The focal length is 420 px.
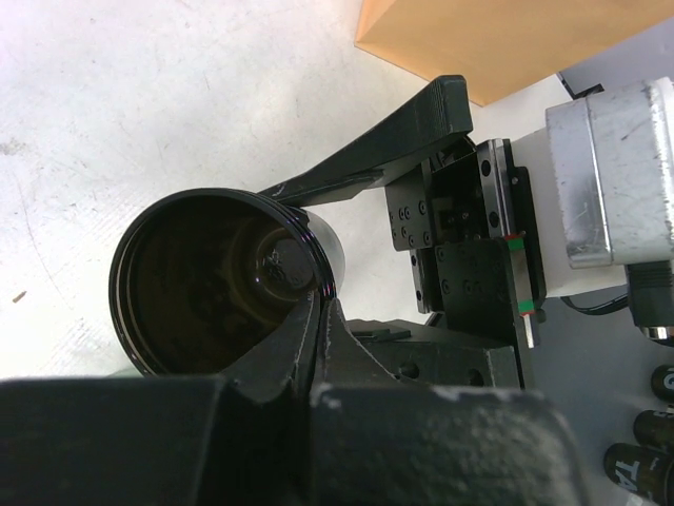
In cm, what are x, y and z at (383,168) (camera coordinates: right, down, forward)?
(2.2, -4.1, 19.0)

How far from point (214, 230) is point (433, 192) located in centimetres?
11.1

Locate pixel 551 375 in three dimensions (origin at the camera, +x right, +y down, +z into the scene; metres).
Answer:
(0.330, 0.180, 0.626)

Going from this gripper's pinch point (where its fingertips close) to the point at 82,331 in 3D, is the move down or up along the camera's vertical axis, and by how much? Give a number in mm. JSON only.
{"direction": "down", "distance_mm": 50}

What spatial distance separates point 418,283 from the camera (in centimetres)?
22.7

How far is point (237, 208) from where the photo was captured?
0.666 ft

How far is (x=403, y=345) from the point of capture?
0.177 m

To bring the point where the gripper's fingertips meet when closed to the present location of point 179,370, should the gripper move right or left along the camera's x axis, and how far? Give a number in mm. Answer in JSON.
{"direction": "left", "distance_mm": 67}

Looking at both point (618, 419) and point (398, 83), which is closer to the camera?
point (398, 83)

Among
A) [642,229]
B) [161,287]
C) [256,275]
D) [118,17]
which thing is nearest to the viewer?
[642,229]

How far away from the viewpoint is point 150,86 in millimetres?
404

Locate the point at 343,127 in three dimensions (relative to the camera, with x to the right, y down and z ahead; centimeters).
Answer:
(1.1, -15.5, 49.1)

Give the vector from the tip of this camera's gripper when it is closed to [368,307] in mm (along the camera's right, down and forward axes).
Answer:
(45, 42, 346)

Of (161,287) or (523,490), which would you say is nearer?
(523,490)

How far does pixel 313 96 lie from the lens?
0.476m

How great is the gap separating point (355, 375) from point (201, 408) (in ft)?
0.160

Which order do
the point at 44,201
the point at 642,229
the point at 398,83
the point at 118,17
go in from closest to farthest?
the point at 642,229 → the point at 44,201 → the point at 118,17 → the point at 398,83

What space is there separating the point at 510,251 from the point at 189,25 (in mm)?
419

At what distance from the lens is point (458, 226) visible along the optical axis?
19.8 cm

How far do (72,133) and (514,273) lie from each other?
0.398 meters

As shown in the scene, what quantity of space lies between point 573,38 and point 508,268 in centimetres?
39.2

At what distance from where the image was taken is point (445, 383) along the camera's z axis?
16.4 centimetres

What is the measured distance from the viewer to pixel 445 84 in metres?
0.146

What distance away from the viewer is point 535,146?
0.475 feet

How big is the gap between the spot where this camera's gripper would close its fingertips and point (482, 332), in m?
0.068

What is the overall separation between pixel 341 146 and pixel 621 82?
0.516 metres

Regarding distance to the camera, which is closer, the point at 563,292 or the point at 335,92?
the point at 563,292
